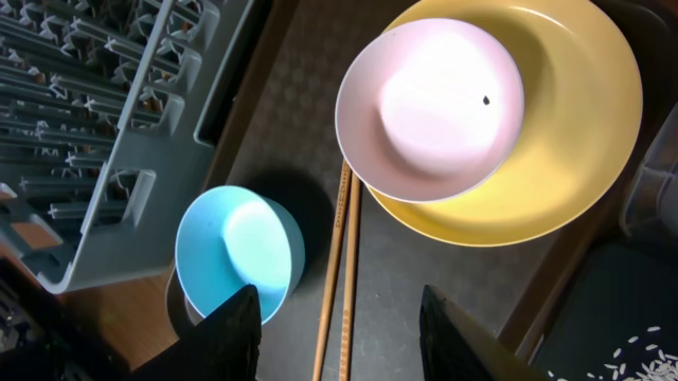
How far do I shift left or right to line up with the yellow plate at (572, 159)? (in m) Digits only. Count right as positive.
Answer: 0.157
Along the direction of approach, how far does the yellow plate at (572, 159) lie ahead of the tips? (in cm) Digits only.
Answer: 14.5
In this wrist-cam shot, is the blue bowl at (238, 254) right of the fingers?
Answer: no
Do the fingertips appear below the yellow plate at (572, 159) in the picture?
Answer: yes
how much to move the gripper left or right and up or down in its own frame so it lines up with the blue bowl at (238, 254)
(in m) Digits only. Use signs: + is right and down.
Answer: [-0.096, 0.126]
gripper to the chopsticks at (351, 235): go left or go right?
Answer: right
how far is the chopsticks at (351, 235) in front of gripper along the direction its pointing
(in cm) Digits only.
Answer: 17.3
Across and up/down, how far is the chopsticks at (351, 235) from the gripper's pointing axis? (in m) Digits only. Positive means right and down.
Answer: [0.012, 0.083]
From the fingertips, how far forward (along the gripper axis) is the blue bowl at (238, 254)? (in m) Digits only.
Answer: 0.205
